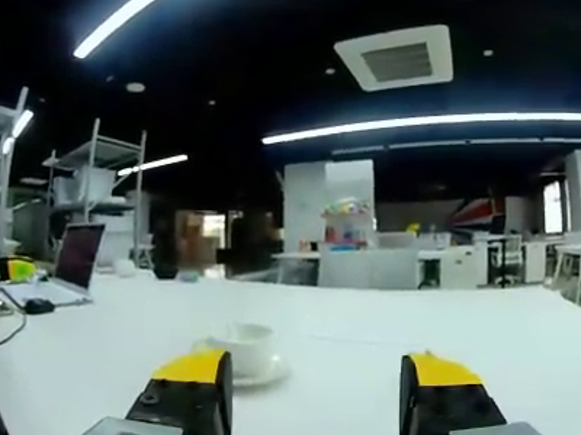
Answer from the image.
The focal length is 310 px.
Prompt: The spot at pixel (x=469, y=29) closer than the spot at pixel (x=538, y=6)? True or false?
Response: False

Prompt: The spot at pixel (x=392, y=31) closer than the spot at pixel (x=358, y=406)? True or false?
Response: False

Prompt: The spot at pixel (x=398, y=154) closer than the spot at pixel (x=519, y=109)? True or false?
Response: False

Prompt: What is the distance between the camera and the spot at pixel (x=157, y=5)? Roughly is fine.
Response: Roughly 1.8 m

